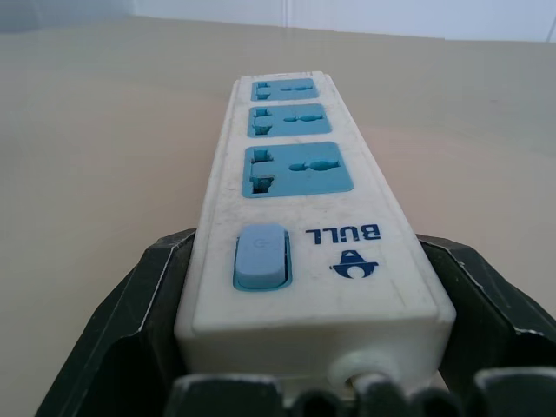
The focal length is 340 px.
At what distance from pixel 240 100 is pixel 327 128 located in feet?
0.17

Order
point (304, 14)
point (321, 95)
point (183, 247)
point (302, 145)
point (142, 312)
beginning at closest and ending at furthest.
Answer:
point (142, 312), point (183, 247), point (302, 145), point (321, 95), point (304, 14)

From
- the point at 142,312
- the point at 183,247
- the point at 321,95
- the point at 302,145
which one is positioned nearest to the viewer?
the point at 142,312

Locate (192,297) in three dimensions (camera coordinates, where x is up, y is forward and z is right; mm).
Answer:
(-18, 67, -16)

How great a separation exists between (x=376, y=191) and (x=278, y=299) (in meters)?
0.04

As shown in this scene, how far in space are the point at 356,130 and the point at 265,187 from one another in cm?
5.2

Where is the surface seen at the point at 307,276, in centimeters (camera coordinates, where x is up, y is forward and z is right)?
(-1.4, 7.0, 0.7)

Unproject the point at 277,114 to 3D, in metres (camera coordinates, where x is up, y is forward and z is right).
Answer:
(0.040, 0.145, 0.002)

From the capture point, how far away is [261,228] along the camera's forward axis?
0.256 ft

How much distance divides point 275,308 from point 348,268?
0.02 m

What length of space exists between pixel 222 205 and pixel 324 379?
4.8 cm

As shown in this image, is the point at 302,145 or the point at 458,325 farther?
the point at 302,145

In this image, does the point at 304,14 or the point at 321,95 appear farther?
the point at 304,14

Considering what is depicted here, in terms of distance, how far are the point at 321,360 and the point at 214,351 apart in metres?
0.02

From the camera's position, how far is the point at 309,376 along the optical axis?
0.07m

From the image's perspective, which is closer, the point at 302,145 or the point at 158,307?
the point at 158,307

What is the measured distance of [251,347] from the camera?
0.210 feet

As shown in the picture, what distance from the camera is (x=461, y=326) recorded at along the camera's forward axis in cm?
6.5

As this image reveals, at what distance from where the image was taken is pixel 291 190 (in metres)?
0.10

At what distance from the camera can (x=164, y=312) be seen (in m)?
0.06

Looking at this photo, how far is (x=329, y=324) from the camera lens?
63mm

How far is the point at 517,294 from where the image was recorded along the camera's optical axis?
6.2cm

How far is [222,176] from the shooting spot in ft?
0.34
